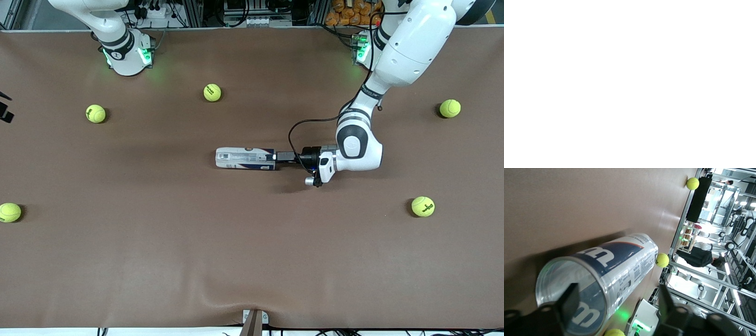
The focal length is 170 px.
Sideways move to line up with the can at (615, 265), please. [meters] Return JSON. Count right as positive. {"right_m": -0.005}
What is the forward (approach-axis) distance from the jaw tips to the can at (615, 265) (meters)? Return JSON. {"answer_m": 0.016}
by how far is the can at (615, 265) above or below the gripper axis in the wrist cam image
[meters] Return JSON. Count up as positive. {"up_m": 0.026}
